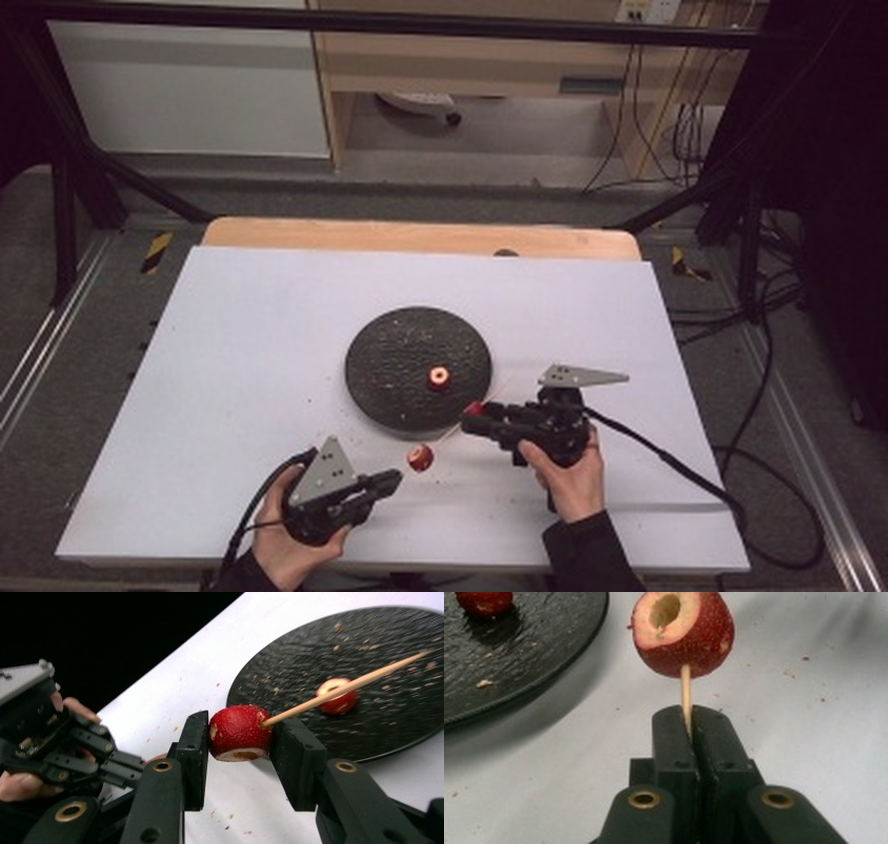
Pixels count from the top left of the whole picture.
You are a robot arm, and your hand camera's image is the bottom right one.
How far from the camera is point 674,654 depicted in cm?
9.6

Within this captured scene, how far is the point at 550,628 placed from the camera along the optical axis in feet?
0.667

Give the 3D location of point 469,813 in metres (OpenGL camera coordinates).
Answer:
(-0.077, -0.037, -0.145)

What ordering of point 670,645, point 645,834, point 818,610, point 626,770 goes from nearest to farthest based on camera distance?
point 645,834
point 670,645
point 626,770
point 818,610

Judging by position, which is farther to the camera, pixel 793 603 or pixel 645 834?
pixel 793 603

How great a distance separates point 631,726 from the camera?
7.22 inches

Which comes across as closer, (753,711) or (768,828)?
(768,828)

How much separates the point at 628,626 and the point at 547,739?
9.7 cm

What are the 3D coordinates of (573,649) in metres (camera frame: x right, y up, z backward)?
(-0.044, 0.033, -0.181)

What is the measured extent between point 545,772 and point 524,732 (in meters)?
0.026

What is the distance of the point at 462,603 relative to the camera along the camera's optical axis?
0.668 feet

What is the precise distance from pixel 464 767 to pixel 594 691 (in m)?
0.071

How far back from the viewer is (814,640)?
0.248 m

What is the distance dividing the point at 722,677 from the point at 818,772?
0.232 feet

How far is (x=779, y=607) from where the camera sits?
0.271 m

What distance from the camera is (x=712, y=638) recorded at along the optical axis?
0.307 ft

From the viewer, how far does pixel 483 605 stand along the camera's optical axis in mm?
202
